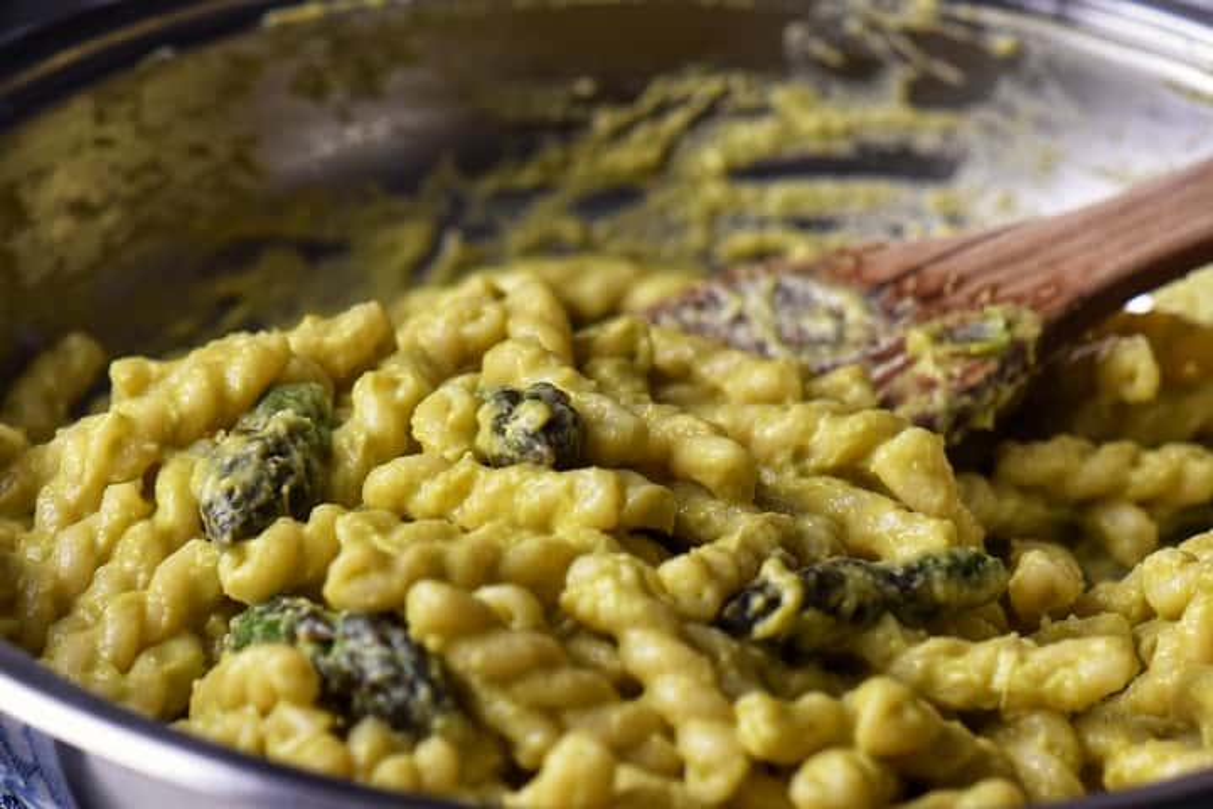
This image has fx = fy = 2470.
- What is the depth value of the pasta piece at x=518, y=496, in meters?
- approx. 0.345 metres
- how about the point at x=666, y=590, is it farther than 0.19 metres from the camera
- yes
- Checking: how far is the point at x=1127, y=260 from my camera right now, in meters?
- approx. 0.417 metres
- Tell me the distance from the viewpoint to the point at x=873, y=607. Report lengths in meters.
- approx. 0.339 metres
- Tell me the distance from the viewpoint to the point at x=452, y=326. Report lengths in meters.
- approx. 0.393 metres
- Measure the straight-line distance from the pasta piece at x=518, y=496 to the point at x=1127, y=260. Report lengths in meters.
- approx. 0.129 metres
